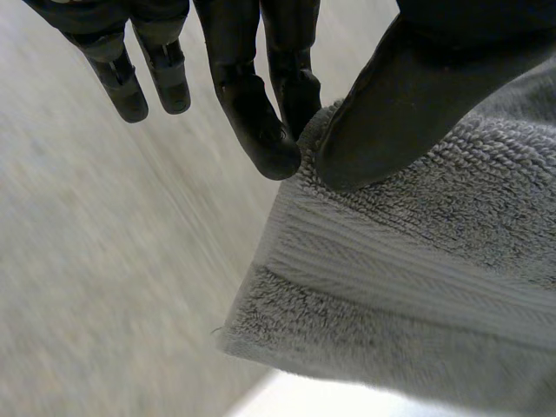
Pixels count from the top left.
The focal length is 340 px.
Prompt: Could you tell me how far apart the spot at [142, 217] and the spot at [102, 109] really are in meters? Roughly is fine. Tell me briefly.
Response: Estimated: 0.19 m.

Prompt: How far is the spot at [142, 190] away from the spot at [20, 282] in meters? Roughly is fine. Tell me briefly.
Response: roughly 0.20 m

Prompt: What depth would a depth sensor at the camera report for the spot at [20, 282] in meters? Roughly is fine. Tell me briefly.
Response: 0.45 m, roughly.

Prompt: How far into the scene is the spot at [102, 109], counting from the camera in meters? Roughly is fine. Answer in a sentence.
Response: I'd say 0.54 m.

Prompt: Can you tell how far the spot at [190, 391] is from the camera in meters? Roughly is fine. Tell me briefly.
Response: Looks like 0.50 m.

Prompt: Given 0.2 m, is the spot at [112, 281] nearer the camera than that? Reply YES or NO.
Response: NO

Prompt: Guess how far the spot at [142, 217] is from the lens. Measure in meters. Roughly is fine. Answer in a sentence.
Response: The camera is 0.53 m from the spot at [142, 217].

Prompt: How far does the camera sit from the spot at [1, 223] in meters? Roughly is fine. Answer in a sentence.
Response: It's roughly 0.46 m from the lens.

